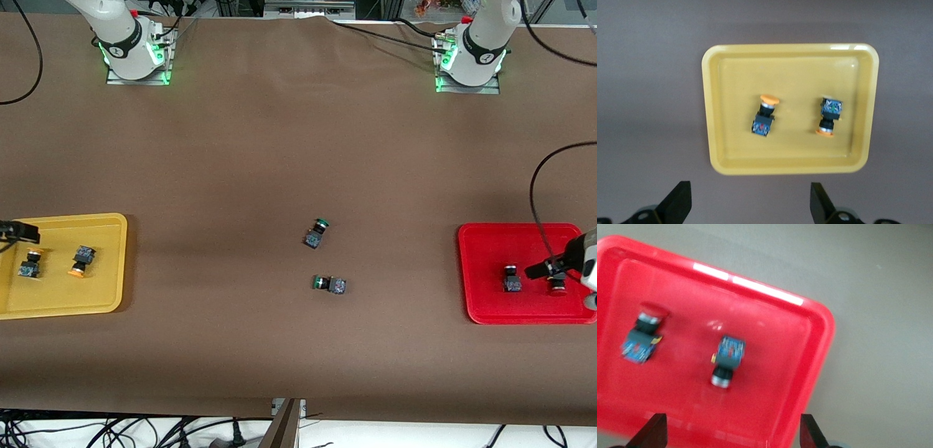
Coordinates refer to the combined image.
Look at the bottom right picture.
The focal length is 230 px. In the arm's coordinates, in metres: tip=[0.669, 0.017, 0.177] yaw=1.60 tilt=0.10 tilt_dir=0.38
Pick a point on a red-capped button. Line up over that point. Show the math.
Red-capped button: at (645, 337)
Where the gripper would land: (736, 362)
Gap right in the picture ≈ -0.118 m
Gap up in the picture ≈ 0.035 m
Picture right, in the arm's axes = (cos(yaw), sin(yaw)) = (cos(1.60), sin(1.60)) = (-0.029, 1.000)
Picture up, in the arm's axes = (-sin(yaw), cos(yaw)) = (-1.000, -0.029)
Move = gap right × picture right + gap up × picture up = -0.118 × (-0.029, 1.000) + 0.035 × (-1.000, -0.029) = (-0.032, -0.119) m
Goal = tip + move = (0.669, 0.017) + (-0.032, -0.119) = (0.637, -0.102) m
Length of the move = √((-0.032)² + (-0.119)²) = 0.123 m
Already lined up (within 0.02 m)? 0.123 ≥ 0.02, so no
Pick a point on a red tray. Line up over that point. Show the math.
Red tray: at (781, 337)
Where the gripper would land: (736, 362)
Gap right in the picture ≈ 0.066 m
Gap up in the picture ≈ 0.024 m
Picture right, in the arm's axes = (cos(yaw), sin(yaw)) = (cos(1.60), sin(1.60)) = (-0.029, 1.000)
Picture up, in the arm's axes = (-sin(yaw), cos(yaw)) = (-1.000, -0.029)
Move = gap right × picture right + gap up × picture up = 0.066 × (-0.029, 1.000) + 0.024 × (-1.000, -0.029) = (-0.026, 0.065) m
Goal = tip + move = (0.669, 0.017) + (-0.026, 0.065) = (0.643, 0.082) m
Length of the move = √((-0.026)² + 0.065²) = 0.070 m
Already lined up (within 0.02 m)? 0.070 ≥ 0.02, so no
